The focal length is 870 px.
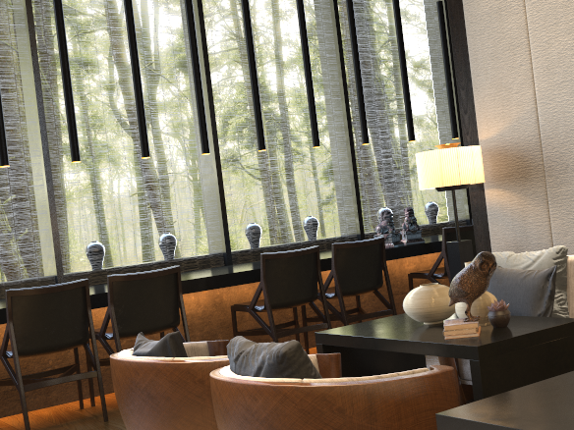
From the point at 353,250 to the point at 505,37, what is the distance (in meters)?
1.99

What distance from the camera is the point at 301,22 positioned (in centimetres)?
702

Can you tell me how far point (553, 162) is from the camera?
15.0 ft

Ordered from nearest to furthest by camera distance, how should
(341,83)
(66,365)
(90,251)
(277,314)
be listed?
(66,365) < (277,314) < (90,251) < (341,83)

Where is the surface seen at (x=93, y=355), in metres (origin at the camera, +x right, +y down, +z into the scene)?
(-1.11, 0.82, 5.16)

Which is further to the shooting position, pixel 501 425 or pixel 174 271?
pixel 174 271

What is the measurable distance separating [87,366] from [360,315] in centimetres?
187

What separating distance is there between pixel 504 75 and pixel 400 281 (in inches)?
113

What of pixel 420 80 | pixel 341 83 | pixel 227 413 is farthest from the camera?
pixel 420 80

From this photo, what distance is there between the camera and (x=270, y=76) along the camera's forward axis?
829 cm

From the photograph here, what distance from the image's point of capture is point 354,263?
20.3 feet

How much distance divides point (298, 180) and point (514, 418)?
6.47 metres

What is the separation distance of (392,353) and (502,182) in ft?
4.71

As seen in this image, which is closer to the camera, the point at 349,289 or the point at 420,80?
the point at 349,289

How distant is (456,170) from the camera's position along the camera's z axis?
471 centimetres

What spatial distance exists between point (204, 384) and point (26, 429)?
7.26 ft

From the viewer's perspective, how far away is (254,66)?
6.76 m

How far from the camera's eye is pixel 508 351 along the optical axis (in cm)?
306

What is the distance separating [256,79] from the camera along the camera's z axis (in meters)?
6.76

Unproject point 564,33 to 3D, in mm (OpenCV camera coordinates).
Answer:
(1450, -949, 4436)

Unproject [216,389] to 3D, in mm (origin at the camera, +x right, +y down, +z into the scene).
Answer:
(-204, 512, 2587)

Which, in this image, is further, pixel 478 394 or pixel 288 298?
pixel 288 298

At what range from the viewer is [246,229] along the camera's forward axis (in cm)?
805
